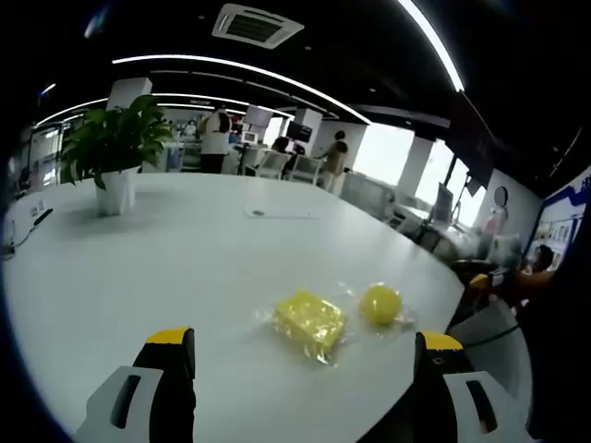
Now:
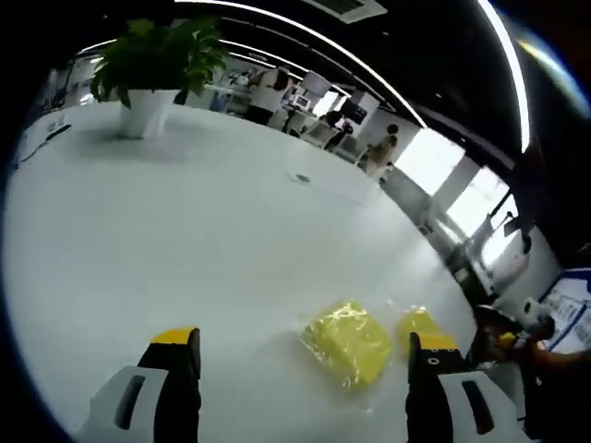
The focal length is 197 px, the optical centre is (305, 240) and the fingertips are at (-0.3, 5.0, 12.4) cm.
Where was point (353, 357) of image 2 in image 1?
[310, 329]
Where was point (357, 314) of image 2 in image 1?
[310, 297]
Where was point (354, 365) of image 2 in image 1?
[312, 335]
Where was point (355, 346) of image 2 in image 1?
[311, 321]
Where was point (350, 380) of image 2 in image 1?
[307, 347]
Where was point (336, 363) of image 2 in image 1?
[298, 335]
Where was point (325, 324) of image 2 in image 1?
[283, 310]
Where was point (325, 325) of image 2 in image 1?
[283, 311]
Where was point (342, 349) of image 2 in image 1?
[299, 325]
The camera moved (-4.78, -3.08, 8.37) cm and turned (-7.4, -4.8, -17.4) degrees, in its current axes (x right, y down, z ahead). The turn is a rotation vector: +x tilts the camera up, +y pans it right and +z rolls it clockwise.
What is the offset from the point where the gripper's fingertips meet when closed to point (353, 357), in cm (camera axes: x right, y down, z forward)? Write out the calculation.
Same point in image 1: (310, 329)
Lens distortion: too large to triangulate
Estimated depth ≈ 15.9 cm
Right of the camera ≈ 4.6 cm
Down from the camera ≈ 11.2 cm
Offset = (right, down, depth) - fingertips = (4.6, 11.2, 15.9) - (-0.3, 5.0, 12.4) = (4.9, 6.2, 3.5) cm
Is that point where the fingertips would close? no
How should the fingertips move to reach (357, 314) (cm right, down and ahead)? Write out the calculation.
Same point in image 1: (310, 297)
Lens distortion: too large to triangulate
Estimated depth ≈ 20.3 cm
Right of the camera ≈ 5.9 cm
Down from the camera ≈ 8.2 cm
Offset = (right, down, depth) - fingertips = (5.9, 8.2, 20.3) - (-0.3, 5.0, 12.4) = (6.2, 3.2, 7.9) cm
Is that point where the fingertips would close? no
